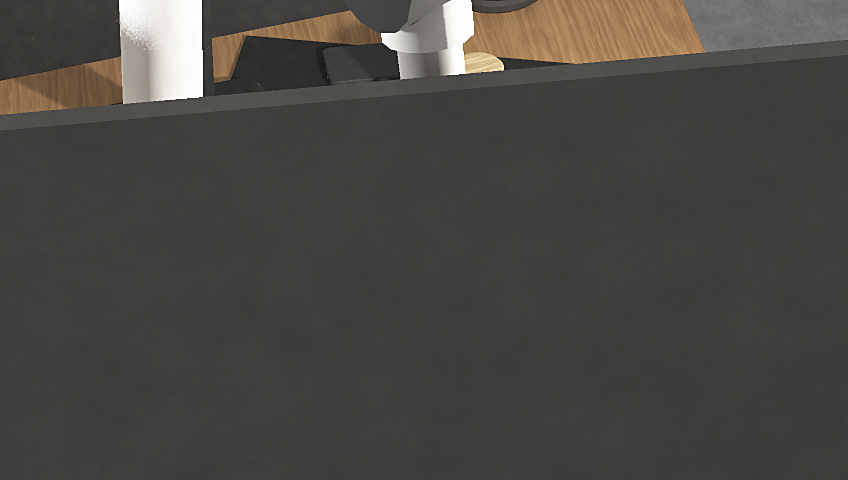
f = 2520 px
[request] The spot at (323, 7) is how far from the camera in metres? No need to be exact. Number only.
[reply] 2.8
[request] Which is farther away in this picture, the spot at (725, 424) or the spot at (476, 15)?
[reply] spot at (476, 15)
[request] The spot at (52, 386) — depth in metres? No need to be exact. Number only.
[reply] 2.0
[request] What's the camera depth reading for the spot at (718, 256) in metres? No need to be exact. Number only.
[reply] 2.0
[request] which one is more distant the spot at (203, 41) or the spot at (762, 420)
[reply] spot at (203, 41)
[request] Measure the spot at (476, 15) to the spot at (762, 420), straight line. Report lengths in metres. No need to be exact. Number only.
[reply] 1.0
